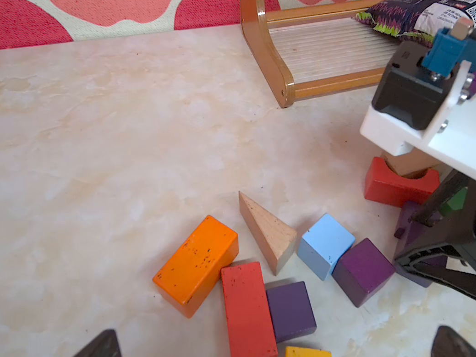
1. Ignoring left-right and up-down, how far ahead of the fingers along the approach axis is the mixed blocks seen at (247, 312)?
I'd say 82 mm.
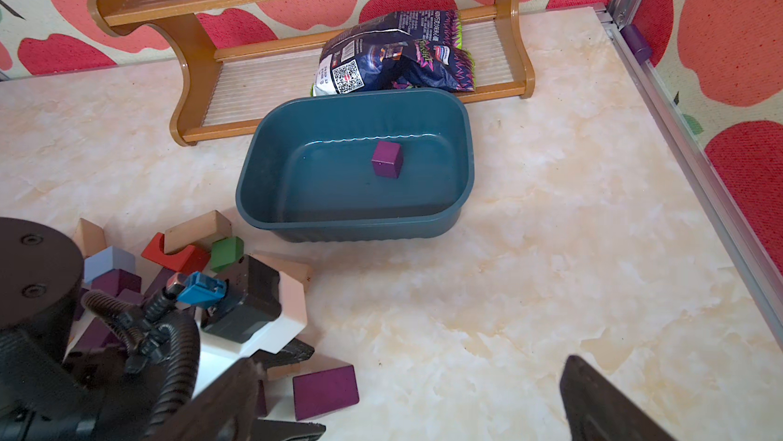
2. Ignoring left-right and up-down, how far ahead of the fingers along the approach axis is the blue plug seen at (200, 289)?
I'd say 78 mm.
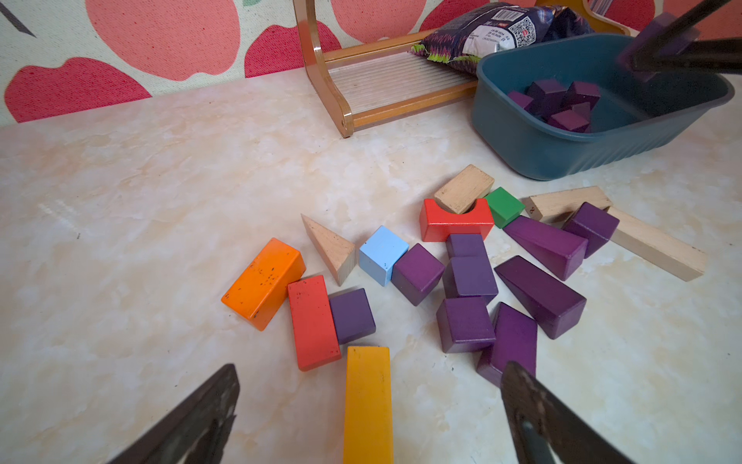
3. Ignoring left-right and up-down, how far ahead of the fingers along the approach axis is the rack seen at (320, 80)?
I'd say 329 mm.
